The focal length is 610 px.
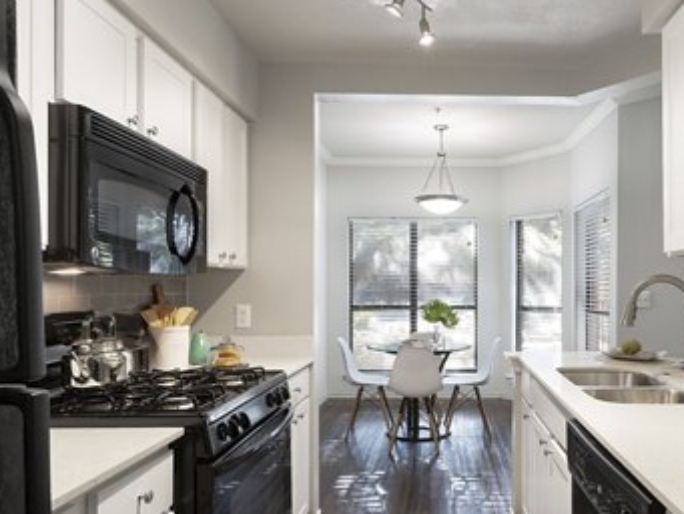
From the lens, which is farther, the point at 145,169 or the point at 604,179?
the point at 604,179

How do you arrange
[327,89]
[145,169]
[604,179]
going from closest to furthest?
[145,169] < [327,89] < [604,179]

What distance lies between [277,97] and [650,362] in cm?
244

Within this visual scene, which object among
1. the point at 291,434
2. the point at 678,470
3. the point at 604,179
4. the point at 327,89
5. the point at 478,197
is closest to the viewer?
the point at 678,470

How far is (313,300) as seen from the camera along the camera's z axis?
3.43 metres

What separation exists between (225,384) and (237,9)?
1793 mm

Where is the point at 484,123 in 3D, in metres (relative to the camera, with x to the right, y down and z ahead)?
(1.20, -1.11, 5.02)

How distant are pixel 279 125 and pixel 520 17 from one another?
1423 mm

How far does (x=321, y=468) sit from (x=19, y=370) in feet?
12.4

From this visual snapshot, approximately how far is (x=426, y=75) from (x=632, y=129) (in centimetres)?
162

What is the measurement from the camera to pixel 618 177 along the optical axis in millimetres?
4066

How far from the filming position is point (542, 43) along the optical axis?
10.4ft

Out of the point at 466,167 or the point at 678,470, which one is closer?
the point at 678,470

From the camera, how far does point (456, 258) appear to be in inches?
256

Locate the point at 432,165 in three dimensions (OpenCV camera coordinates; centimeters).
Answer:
(99, -98, 656)

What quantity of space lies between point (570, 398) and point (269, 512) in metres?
1.20

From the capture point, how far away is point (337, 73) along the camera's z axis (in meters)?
3.53

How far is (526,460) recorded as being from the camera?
9.37 feet

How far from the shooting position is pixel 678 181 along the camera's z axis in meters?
1.88

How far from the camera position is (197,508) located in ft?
5.69

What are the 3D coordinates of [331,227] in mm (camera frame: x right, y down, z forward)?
(-75, -303, 6689)

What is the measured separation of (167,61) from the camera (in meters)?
2.63

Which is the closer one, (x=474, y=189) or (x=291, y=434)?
(x=291, y=434)
